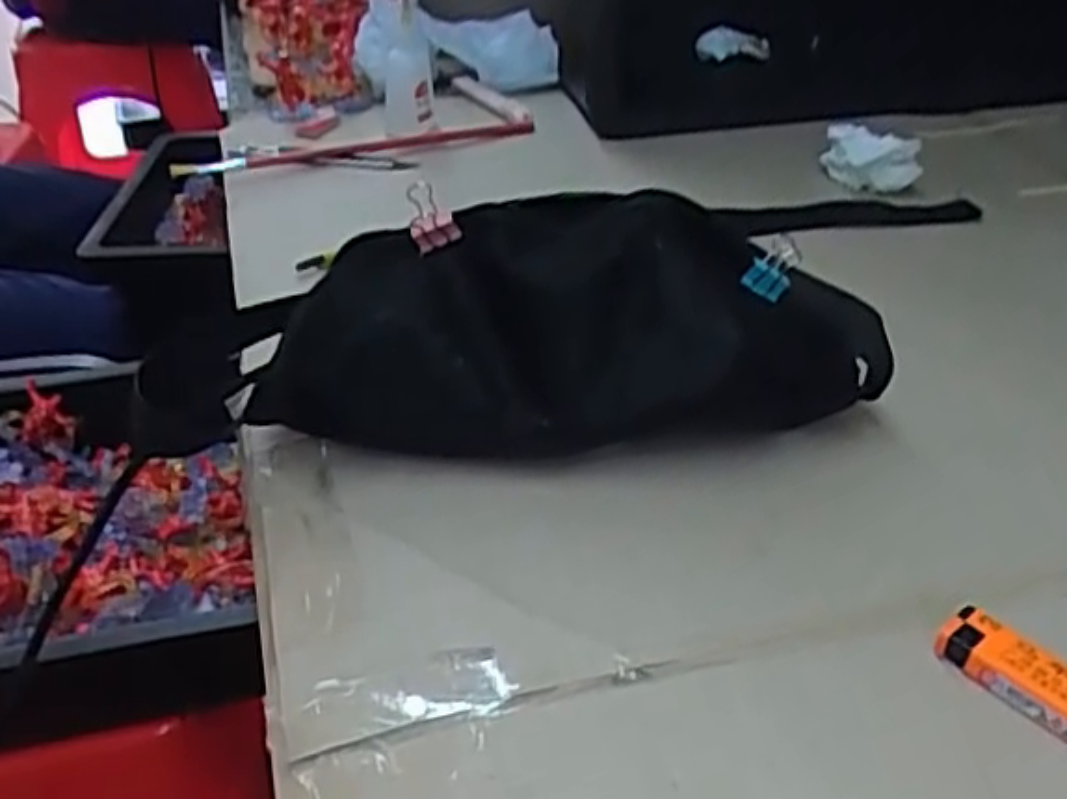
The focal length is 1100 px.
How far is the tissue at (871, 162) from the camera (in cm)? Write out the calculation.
Endpoints: (822, 152), (920, 176)
True size ≈ 6.8 cm
Size in the image = sqrt((920 - 822)^2 + (176 - 152)^2) = 101 px
Distance from the camera = focal length * true size / size in the image = 1100 * 6.8 / 101 = 74.1 cm
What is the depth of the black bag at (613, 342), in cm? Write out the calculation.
Endpoints: (247, 421), (978, 208)
True size ≈ 34.2 cm
Size in the image = sqrt((978 - 247)^2 + (421 - 208)^2) = 761 px
Distance from the camera = focal length * true size / size in the image = 1100 * 34.2 / 761 = 49.4 cm
